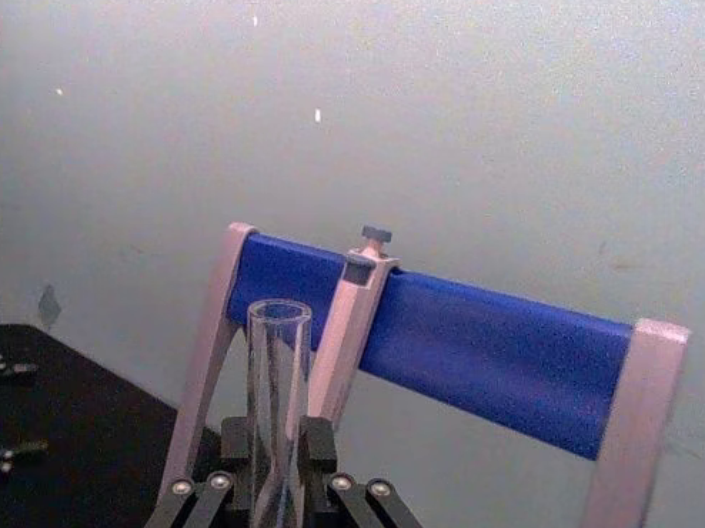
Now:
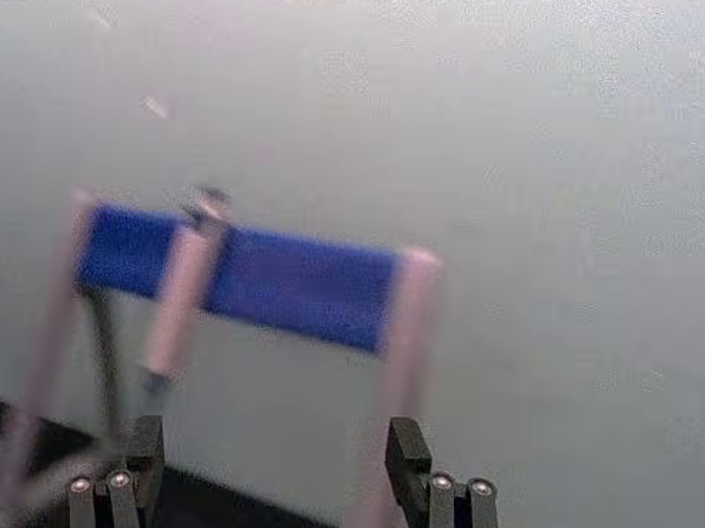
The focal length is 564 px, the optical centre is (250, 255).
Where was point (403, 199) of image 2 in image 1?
[629, 223]
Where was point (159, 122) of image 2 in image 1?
[317, 127]
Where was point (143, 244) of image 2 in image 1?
[293, 281]
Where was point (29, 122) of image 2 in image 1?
[188, 130]
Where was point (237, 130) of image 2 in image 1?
[407, 135]
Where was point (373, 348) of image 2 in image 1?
[578, 446]
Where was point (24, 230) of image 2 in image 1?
[187, 240]
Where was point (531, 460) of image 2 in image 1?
out of view
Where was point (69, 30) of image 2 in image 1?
[223, 31]
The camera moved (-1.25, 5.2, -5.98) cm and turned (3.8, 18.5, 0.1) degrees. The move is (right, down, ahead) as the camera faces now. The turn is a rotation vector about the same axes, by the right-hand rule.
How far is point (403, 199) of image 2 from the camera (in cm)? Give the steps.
In image 1: (629, 223)
Lens distortion: small
With the camera's turn undone = (629, 223) rotated by (-3.8, -18.5, -0.1) degrees = (405, 262)
Shift in y = 262 − 199 = 63 px
Pixels from centre = 262 − 255 = 7 px
Depth = (focal length × move down − pixels from centre × move ahead) / shift = (564 × 5.2 − 7 × (-5.98)) / 63 = (2932.8 − (-41.86)) / 63 = 2974.66 / 63 = 47.2 cm
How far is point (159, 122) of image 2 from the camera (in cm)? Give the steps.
In image 1: (317, 127)
Lens distortion: small
With the camera's turn undone = (317, 127) rotated by (-3.8, -18.5, -0.1) degrees = (133, 165)
Shift in y = 165 − 122 = 43 px
Pixels from centre = 165 − 255 = -90 px
Depth = (focal length × move down − pixels from centre × move ahead) / shift = (564 × 5.2 − (-90) × (-5.98)) / 43 = (2932.8 − 538.2) / 43 = 2394.6 / 43 = 55.7 cm
